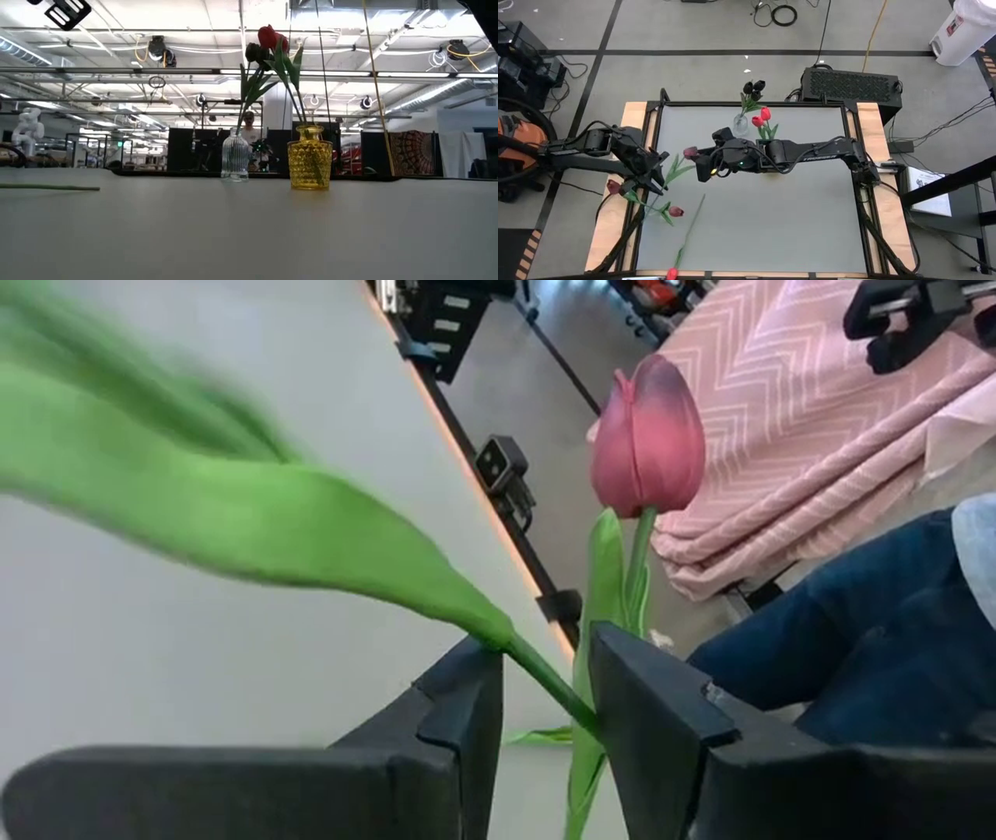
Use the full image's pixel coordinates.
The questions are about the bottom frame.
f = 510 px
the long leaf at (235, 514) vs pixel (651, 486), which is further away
Pixel (651, 486)
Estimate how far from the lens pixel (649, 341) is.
3.413 m
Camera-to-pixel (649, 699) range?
0.075 m
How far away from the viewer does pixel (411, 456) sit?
0.508 m
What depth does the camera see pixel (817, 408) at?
1.643 m
